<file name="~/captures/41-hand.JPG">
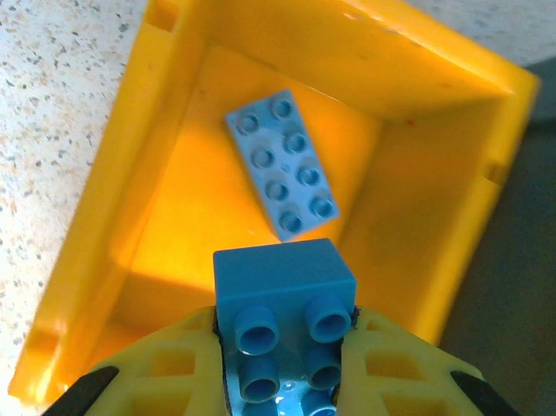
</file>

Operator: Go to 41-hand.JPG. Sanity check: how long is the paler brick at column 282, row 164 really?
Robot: around 6.3 centimeters
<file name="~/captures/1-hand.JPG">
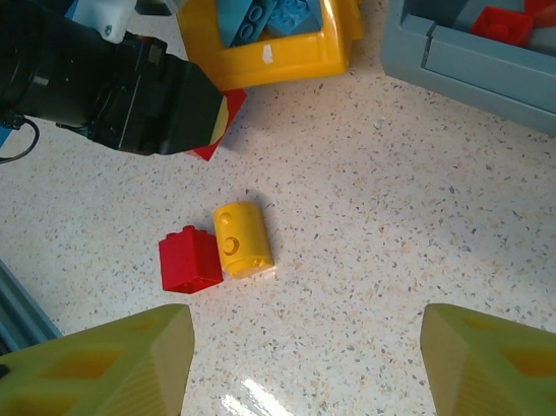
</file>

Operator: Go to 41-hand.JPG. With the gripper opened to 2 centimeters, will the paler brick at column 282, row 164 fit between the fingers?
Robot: no
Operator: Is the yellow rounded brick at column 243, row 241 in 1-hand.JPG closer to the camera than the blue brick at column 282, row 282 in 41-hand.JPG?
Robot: no
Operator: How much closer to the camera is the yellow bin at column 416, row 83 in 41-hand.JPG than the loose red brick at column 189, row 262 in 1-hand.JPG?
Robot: 16.1 centimeters
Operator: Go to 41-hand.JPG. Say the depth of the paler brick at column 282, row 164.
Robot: around 15.2 centimeters
